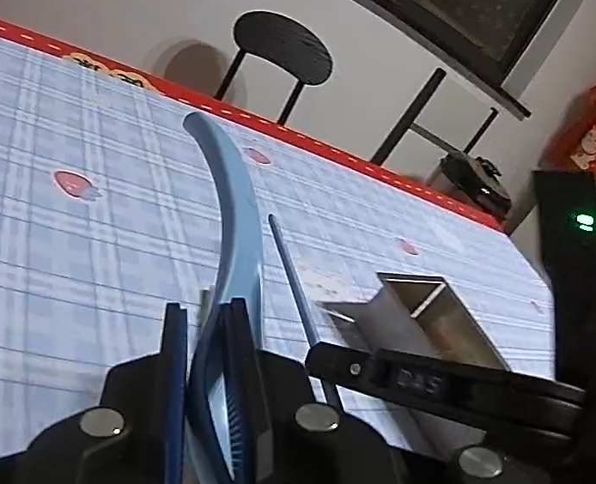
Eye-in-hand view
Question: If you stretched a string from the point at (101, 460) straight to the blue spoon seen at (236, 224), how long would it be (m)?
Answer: Approx. 0.078 m.

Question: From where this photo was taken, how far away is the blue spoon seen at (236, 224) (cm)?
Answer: Approx. 13.8 cm.

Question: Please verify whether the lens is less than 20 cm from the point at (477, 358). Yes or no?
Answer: No.

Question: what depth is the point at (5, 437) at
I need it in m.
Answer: Approx. 0.163 m.

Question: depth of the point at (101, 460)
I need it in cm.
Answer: Approx. 7.1 cm.

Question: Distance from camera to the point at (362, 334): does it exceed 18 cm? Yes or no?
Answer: Yes.

